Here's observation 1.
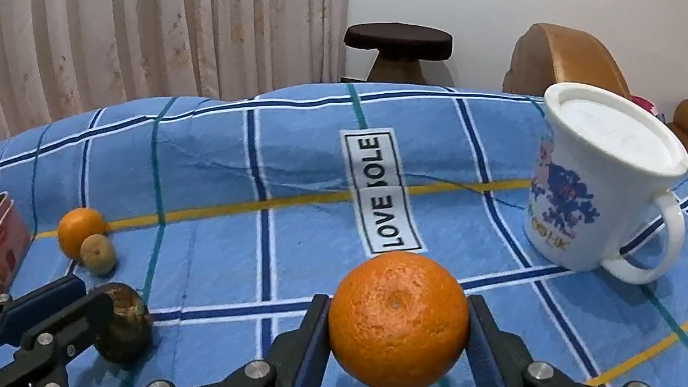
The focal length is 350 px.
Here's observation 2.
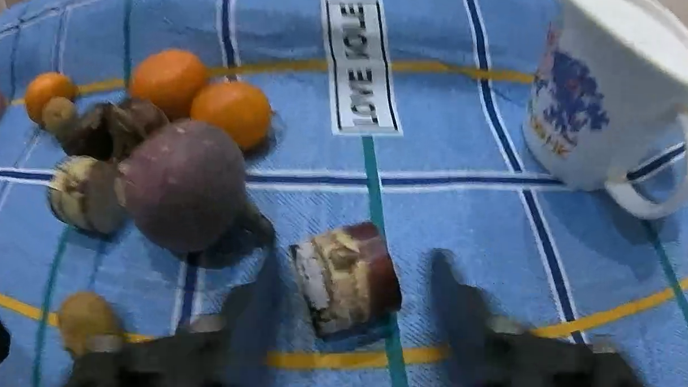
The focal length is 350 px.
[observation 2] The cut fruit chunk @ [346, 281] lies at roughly four inches from the camera.
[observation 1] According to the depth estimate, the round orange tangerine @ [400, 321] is four inches from the camera.
